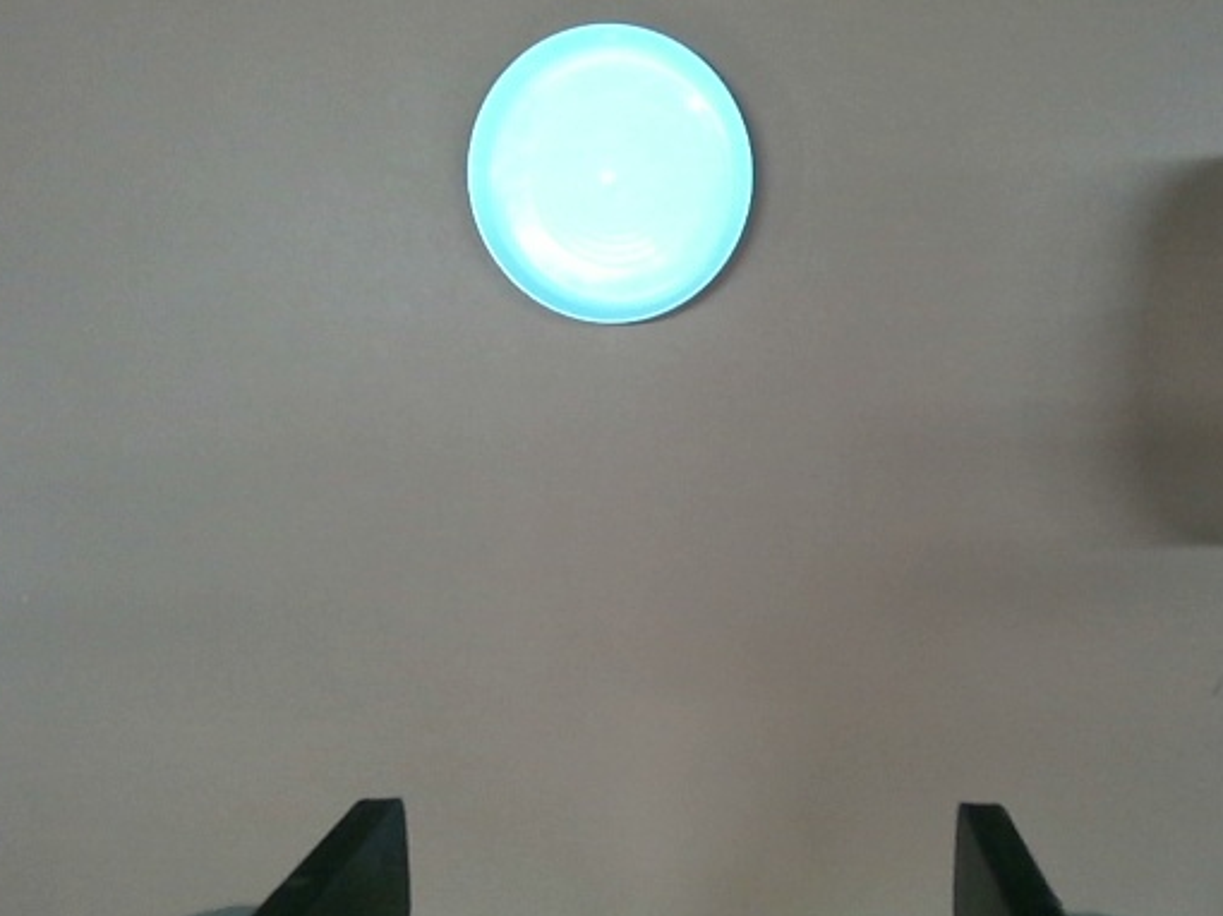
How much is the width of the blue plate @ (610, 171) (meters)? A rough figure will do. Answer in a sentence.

The true width of the blue plate @ (610, 171) is 0.19 m.

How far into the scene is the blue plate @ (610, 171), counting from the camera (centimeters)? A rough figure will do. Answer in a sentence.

Along the camera's viewing axis, the blue plate @ (610, 171) is 61 cm out.

